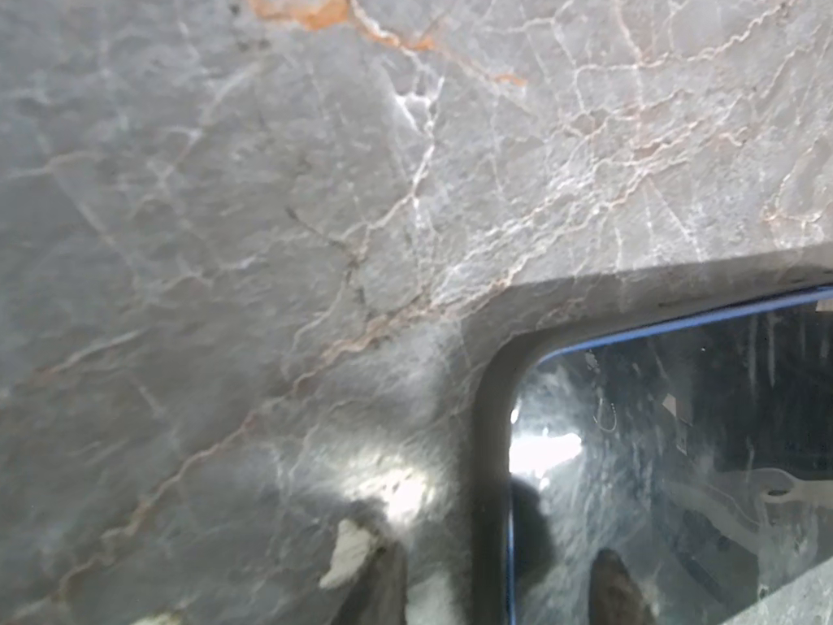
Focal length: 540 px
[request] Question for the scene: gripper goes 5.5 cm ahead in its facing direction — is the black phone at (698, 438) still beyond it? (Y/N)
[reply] N
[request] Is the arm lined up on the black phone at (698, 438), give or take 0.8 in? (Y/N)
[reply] N
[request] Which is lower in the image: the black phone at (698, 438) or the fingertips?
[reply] the fingertips
